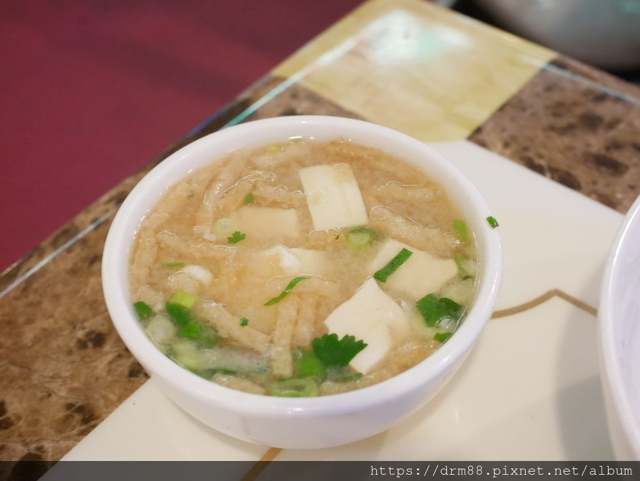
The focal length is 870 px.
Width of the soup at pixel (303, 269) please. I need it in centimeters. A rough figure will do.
Approx. 10 centimeters.
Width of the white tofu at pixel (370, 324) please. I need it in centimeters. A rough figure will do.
Approx. 2 centimeters.
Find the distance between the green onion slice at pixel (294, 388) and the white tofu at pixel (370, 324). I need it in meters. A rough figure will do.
Approx. 0.03 meters.
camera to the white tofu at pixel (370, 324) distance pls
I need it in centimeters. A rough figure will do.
Approx. 24 centimeters.
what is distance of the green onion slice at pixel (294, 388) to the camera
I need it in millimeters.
Approx. 223 millimeters.
